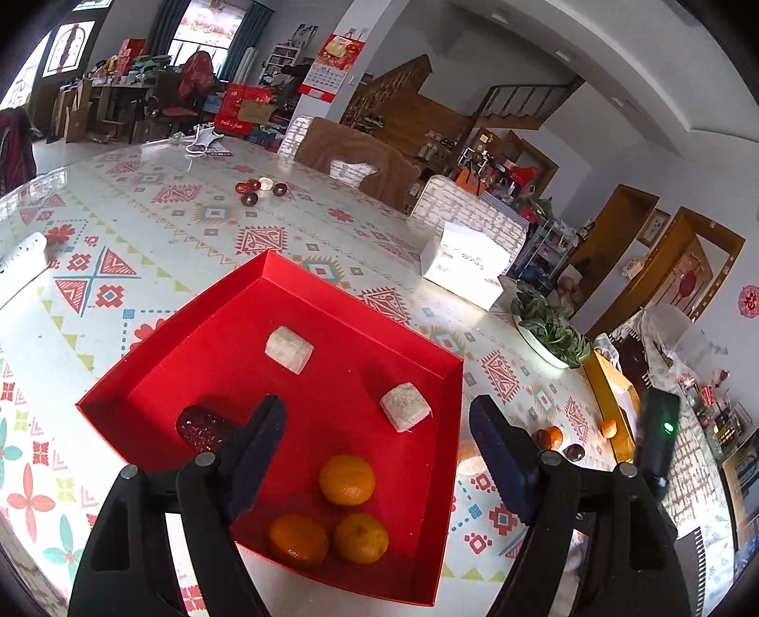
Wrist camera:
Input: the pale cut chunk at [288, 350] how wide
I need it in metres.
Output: ~0.035m
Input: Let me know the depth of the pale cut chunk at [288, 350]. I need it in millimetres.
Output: ~215mm
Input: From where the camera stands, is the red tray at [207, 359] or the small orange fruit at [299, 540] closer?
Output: The small orange fruit
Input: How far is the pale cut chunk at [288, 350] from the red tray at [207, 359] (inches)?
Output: ~2.7in
